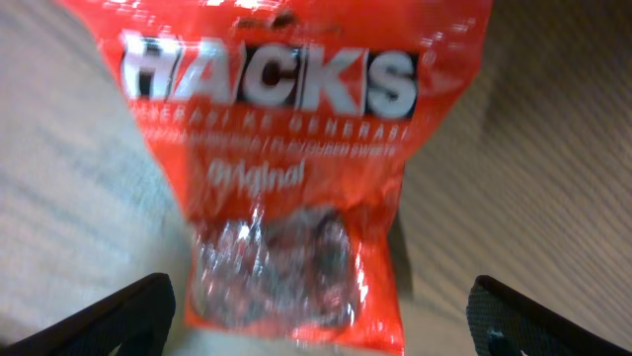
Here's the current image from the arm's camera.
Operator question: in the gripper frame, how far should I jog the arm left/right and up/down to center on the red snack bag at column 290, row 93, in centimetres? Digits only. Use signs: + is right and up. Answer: (-0.7, 5.4)
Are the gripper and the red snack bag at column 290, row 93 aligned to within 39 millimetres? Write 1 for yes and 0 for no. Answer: 0
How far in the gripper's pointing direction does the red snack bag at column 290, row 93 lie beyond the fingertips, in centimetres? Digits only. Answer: 2.0
